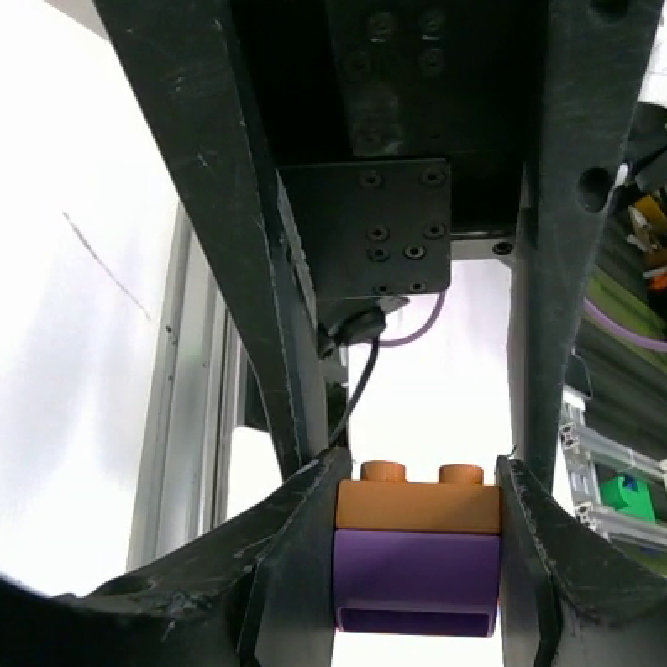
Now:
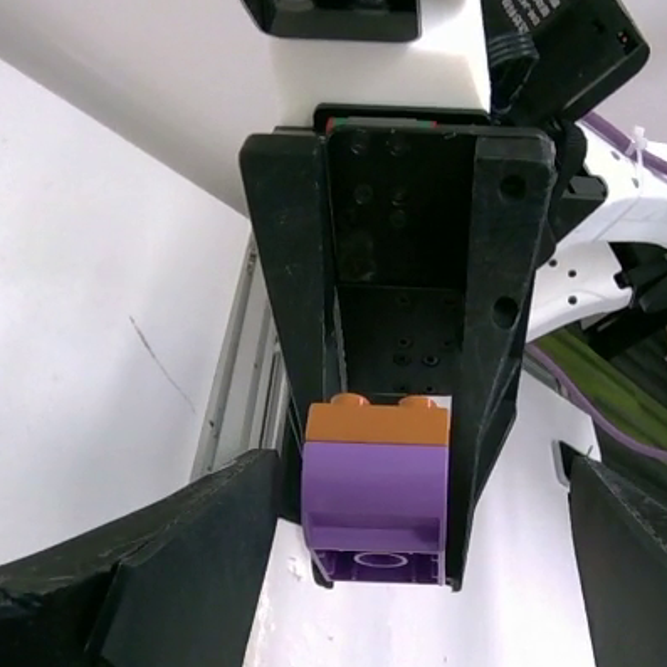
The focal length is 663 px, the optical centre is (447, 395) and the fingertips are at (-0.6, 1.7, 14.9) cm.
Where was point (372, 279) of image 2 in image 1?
[398, 152]
